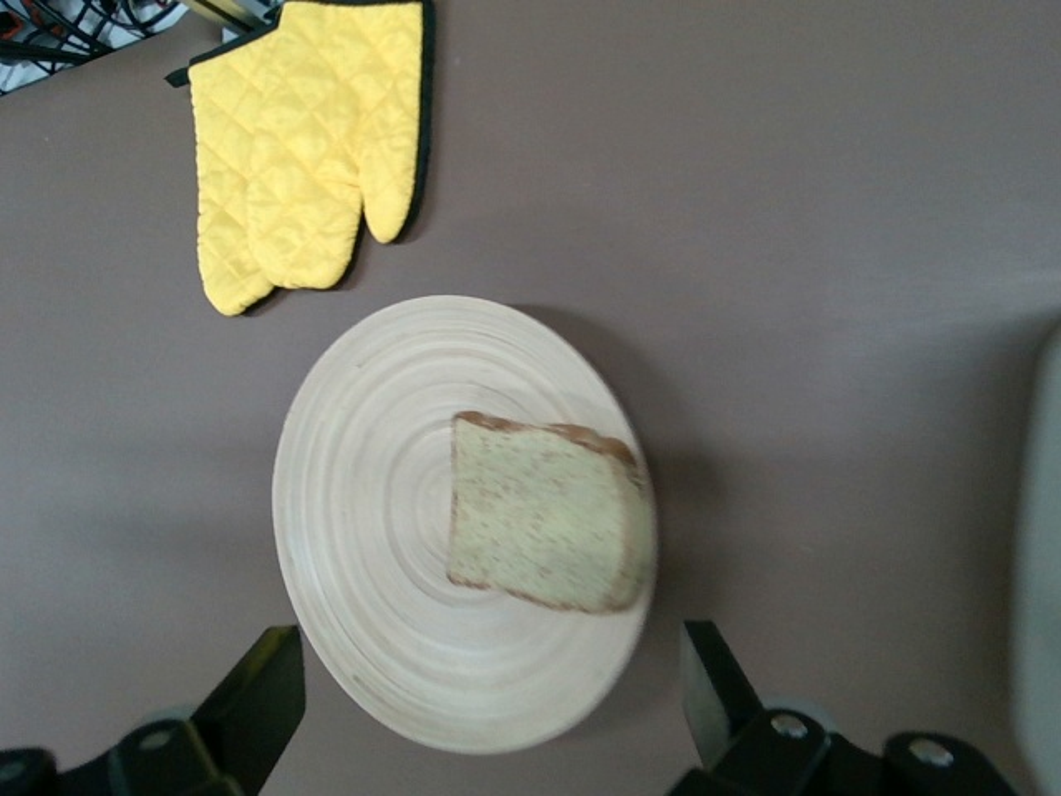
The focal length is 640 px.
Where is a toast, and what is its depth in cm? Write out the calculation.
Pixel: (544, 513)
Edge pixels: (538, 603), (562, 424)
Apparent size = √((562 - 538)² + (603 - 424)²) = 181 px
True size ≈ 11.0 cm
Depth = focal length · true size / apparent size = 640 · 11.0 / 181 = 38.9 cm
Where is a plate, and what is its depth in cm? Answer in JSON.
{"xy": [382, 531], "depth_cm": 48.2}
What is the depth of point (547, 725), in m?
0.393
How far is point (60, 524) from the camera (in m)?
0.702
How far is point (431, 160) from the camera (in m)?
0.477
